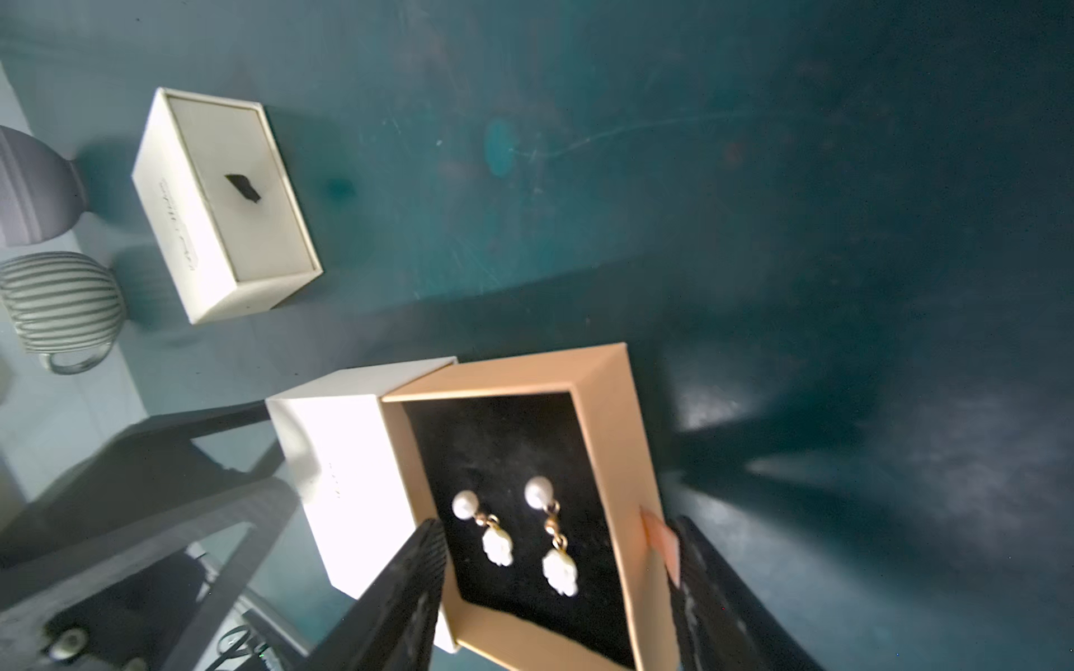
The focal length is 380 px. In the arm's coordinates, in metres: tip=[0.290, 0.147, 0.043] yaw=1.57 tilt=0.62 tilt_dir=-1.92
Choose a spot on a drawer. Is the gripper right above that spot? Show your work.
Drawer: at (604, 417)
Going straight down, the gripper lands at: (578, 502)
Gap right in the image ≈ 0.009 m
Gap up in the image ≈ 0.030 m
Image right, in the arm's axes = (cos(yaw), sin(yaw)) = (cos(1.57), sin(1.57)) = (0.001, 1.000)
Image up, in the arm's axes = (-sin(yaw), cos(yaw)) = (-1.000, 0.001)
Move = gap right × image right + gap up × image up = 0.009 × (0.001, 1.000) + 0.030 × (-1.000, 0.001) = (-0.030, 0.009) m
Goal = tip + move = (0.290, 0.147) + (-0.030, 0.009) = (0.260, 0.156) m
Distance to move = √((-0.030)² + 0.009²) = 0.031 m
Lined up (within 0.02 m)? 0.031 ≥ 0.02, so no
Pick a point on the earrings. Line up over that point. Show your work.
Earrings: at (559, 572)
Going straight down, the gripper lands at: (578, 502)
Gap right in the image ≈ -0.004 m
Gap up in the image ≈ -0.022 m
Image right, in the arm's axes = (cos(yaw), sin(yaw)) = (cos(1.57), sin(1.57)) = (0.001, 1.000)
Image up, in the arm's axes = (-sin(yaw), cos(yaw)) = (-1.000, 0.001)
Move = gap right × image right + gap up × image up = -0.004 × (0.001, 1.000) + (-0.022) × (-1.000, 0.001) = (0.022, -0.004) m
Goal = tip + move = (0.290, 0.147) + (0.022, -0.004) = (0.312, 0.143) m
Distance to move = √(0.022² + (-0.004)²) = 0.022 m
Lined up to begin with (within 0.02 m)? 0.022 ≥ 0.02, so no
